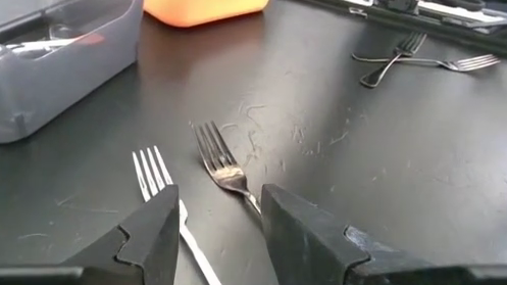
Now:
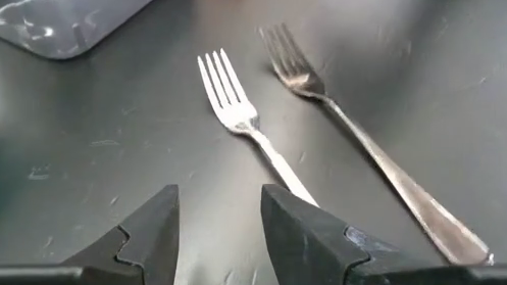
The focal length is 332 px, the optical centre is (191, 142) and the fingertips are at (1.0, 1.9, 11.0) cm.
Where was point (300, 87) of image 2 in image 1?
[225, 181]
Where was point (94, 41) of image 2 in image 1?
[35, 127]
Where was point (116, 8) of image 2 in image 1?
[60, 95]
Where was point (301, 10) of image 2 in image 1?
[228, 109]
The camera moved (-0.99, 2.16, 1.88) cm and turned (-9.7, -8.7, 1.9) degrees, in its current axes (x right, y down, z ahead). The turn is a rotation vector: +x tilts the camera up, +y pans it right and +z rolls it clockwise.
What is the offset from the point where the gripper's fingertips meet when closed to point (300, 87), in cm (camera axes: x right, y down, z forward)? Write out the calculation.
In image 1: (225, 181)
Lens distortion: small
Corrected for the turn = (225, 181) rotated by (9.7, 8.7, -1.9) degrees = (277, 123)
Parallax in y = 123 - 87 = 36 px
Pixels from centre = 123 - 142 = -19 px
Depth = (focal length · move down - pixels from centre · move ahead) / parallax = (332 · 2.16 - (-19) · 1.88) / 36 = (717.12 - (-35.72)) / 36 = 752.84 / 36 = 20.9 cm
Right of the camera = (x - centre x) · depth / focal length = (300 - 191) · 20.9 / 332 = 6.9 cm
Down from the camera = (y - centre y) · depth / focal length = (87 - 142) · 20.9 / 332 = -3.5 cm
Offset = (right, down, depth) - fingertips = (6.9, -3.5, 20.9) - (1.0, 1.9, 11.0) = (5.9, -5.4, 9.9) cm
Between the fingers? no
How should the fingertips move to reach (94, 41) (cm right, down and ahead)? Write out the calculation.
In image 1: (35, 127)
Lens distortion: small
Corrected for the turn = (35, 127) rotated by (9.7, 8.7, -1.9) degrees = (89, 76)
Parallax in y = 76 - 41 = 35 px
Pixels from centre = 76 - 142 = -66 px
Depth = (focal length · move down - pixels from centre · move ahead) / parallax = (332 · 2.16 - (-66) · 1.88) / 35 = (717.12 - (-124.08)) / 35 = 841.2 / 35 = 24.0 cm
Right of the camera = (x - centre x) · depth / focal length = (94 - 191) · 24.0 / 332 = -7.0 cm
Down from the camera = (y - centre y) · depth / focal length = (41 - 142) · 24.0 / 332 = -7.3 cm
Offset = (right, down, depth) - fingertips = (-7.0, -7.3, 24.0) - (1.0, 1.9, 11.0) = (-8.0, -9.2, 13.0) cm
Between the fingers? no
